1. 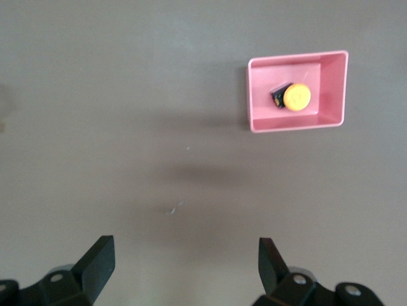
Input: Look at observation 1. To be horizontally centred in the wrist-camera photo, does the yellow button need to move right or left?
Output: Left.
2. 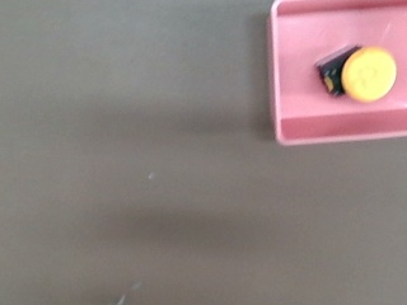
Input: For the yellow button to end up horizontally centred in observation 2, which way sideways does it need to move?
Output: Left.
